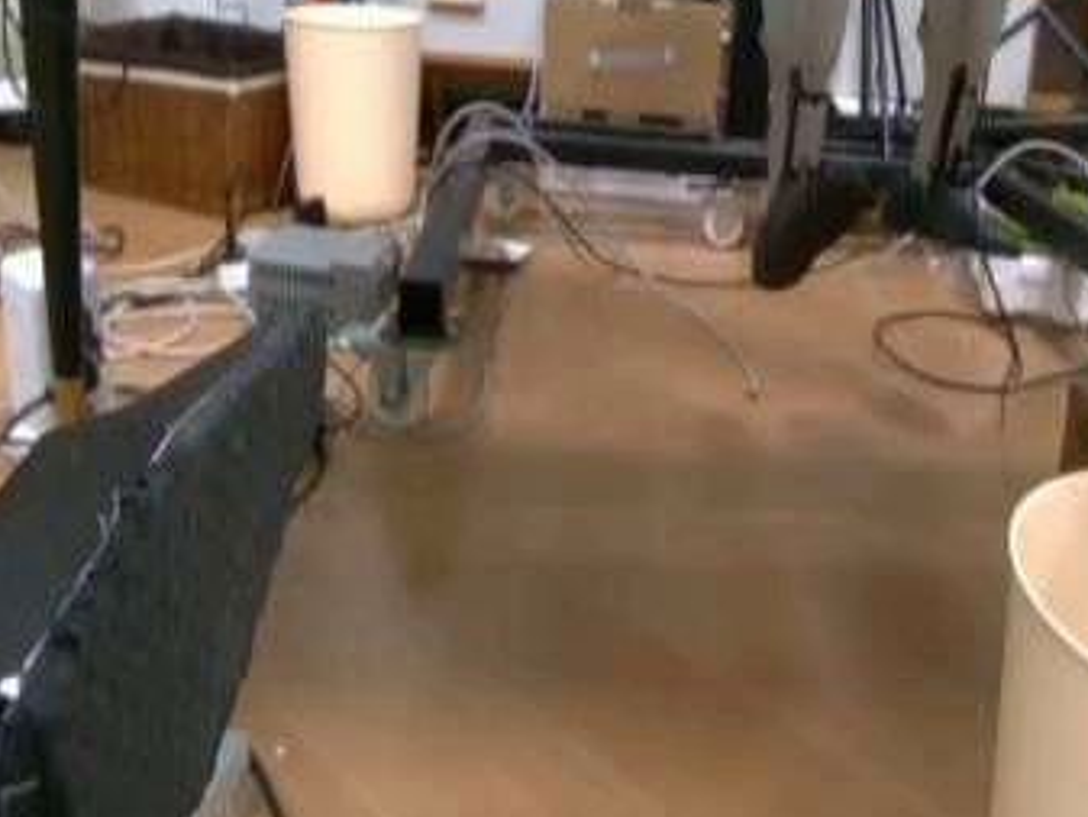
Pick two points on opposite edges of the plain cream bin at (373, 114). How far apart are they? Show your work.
Physical span ≈ 21.3 cm
Edge pixels: (292, 114), (418, 114)
Span in the image = 418 - 292 = 126 px
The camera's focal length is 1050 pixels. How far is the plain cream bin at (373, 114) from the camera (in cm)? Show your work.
Distance from the camera = focal length · physical span / span in the image = 1050 · 21.3 / 126 = 177.5 cm
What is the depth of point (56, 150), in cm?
93.2
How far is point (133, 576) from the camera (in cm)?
8.3
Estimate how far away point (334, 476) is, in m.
1.115
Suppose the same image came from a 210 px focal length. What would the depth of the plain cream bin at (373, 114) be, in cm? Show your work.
Distance from the camera = focal length · physical span / span in the image = 210 · 21.3 / 126 = 35.5 cm
